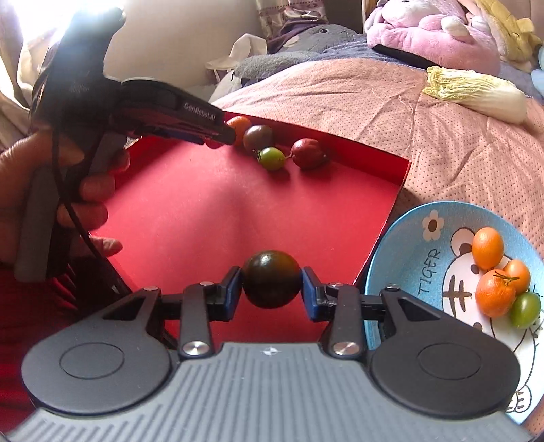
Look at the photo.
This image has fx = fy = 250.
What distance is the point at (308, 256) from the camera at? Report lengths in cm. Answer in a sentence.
From the lens, the point at (308, 256) is about 20.3 cm away.
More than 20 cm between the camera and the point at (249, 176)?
yes
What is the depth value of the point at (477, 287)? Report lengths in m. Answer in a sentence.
The point at (477, 287) is at a depth of 0.146 m.
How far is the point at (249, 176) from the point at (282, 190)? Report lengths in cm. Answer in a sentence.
The estimated distance from the point at (282, 190) to the point at (249, 176) is 4.4 cm.
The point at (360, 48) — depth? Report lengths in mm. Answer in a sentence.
From the lens, the point at (360, 48) is about 587 mm away.
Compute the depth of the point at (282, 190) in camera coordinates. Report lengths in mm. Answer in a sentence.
Looking through the camera, the point at (282, 190) is about 258 mm away.
